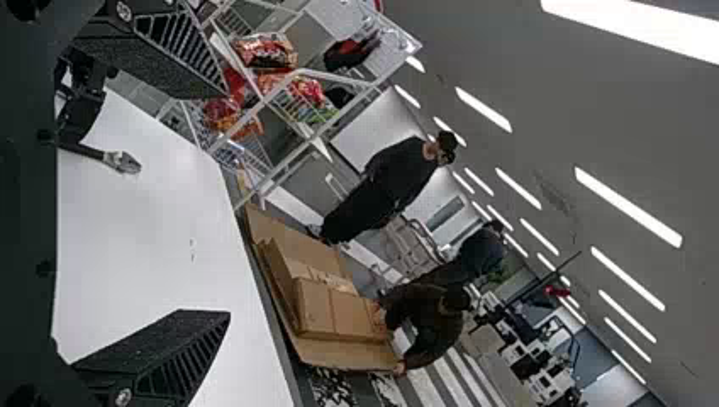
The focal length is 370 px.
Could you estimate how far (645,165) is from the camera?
3138mm

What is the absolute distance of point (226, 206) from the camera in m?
0.831

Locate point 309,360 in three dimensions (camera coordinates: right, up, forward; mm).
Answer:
(-308, -874, 2025)

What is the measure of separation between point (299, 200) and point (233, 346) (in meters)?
3.674

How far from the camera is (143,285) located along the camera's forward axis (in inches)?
18.65

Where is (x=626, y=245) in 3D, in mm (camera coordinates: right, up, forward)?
(3300, -545, 4614)

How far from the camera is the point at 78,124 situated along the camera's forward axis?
0.451 m

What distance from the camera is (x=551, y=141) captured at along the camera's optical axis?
4.370 metres

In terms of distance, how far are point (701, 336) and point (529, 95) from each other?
12.535ft

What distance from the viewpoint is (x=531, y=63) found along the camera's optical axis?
3570 millimetres

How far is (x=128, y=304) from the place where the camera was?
433 millimetres

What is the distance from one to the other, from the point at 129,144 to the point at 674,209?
4078 mm

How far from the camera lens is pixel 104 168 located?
576mm

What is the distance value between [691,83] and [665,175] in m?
1.060

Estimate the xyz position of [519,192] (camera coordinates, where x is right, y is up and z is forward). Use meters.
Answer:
(2.750, 0.168, 6.547)

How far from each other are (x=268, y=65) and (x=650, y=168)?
327.7 cm

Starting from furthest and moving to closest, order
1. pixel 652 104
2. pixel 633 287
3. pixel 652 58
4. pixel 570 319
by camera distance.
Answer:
pixel 570 319 > pixel 633 287 > pixel 652 104 > pixel 652 58

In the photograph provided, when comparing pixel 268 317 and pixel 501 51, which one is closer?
pixel 268 317

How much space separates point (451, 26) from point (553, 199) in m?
3.035

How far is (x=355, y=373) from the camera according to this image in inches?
96.69

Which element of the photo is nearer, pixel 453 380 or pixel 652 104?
pixel 652 104

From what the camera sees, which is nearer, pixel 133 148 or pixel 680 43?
pixel 133 148

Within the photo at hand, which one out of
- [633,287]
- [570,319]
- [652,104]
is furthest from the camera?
[570,319]
